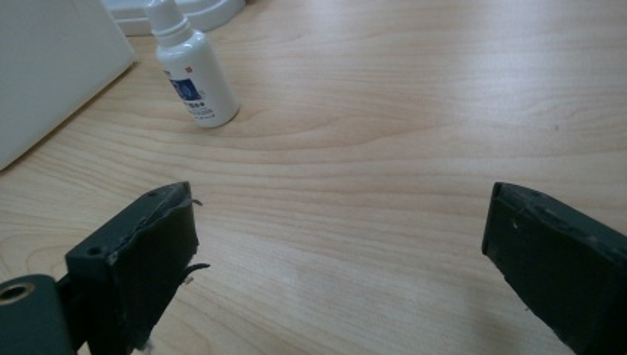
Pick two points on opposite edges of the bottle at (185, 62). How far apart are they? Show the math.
Physical span ≈ 2.9 cm
Opposite edges: (166, 74), (212, 48)
Apparent span = √((212 - 166)² + (74 - 48)²) = 53 px
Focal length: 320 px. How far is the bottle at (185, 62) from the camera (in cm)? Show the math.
Depth = focal length · physical span / apparent span = 320 · 2.9 / 53 = 17.5 cm
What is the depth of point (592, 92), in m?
0.152
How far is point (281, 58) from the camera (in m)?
0.243
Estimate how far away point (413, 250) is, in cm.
12.1
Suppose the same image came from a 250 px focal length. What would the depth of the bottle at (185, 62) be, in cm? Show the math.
Depth = focal length · physical span / apparent span = 250 · 2.9 / 53 = 13.7 cm
